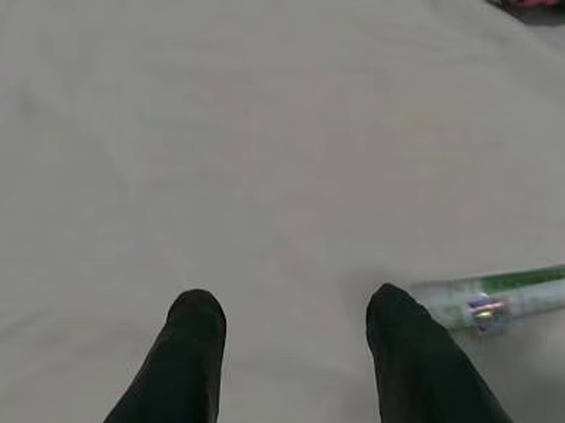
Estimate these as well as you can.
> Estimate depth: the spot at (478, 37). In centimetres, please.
52.6 centimetres
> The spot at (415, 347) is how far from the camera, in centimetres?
8.2 centimetres
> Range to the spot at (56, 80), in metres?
0.534 metres
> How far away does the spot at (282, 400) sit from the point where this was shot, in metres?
0.349 metres
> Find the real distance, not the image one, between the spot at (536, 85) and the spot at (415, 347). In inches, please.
18.2 inches
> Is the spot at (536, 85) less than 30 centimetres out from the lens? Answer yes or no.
no
